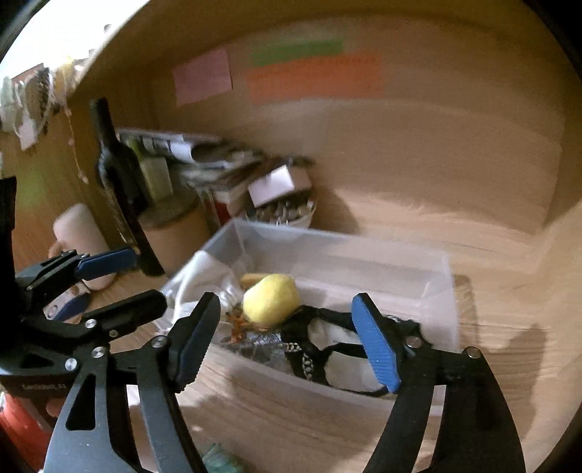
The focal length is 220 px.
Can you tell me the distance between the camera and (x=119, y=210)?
247 mm

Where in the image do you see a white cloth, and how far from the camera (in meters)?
[203, 280], 0.183 meters

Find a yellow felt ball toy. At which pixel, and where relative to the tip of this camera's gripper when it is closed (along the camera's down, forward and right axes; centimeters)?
(271, 298), offset (1.1, 5.6, -1.3)

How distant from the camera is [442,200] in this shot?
0.268m

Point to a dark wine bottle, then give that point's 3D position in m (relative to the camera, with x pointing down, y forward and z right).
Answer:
(120,190), at (-0.070, 0.239, -0.223)

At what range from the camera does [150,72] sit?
1.040ft

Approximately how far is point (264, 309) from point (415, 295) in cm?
17.7

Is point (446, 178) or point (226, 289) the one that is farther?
point (446, 178)

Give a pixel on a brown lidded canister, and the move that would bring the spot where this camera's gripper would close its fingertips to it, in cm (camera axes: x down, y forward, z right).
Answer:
(174, 233), offset (-4.7, 11.5, -13.1)

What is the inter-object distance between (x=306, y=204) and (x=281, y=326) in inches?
7.50

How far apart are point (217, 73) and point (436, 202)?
412 millimetres

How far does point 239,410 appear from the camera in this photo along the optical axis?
0.524ft

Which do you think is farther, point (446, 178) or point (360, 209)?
point (360, 209)

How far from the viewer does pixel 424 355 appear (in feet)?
0.207

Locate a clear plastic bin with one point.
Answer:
(429,262)

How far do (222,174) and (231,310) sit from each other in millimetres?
181

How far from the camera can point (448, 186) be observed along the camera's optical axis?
0.829ft

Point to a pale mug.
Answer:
[80, 239]

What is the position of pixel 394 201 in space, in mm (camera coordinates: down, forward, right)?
(-61, 309, 165)

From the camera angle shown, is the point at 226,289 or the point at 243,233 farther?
the point at 243,233

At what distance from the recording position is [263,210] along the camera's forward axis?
1.063 ft

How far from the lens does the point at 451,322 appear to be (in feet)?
0.424

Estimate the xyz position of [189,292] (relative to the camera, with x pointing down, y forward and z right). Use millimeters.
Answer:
(41, 169, -78)
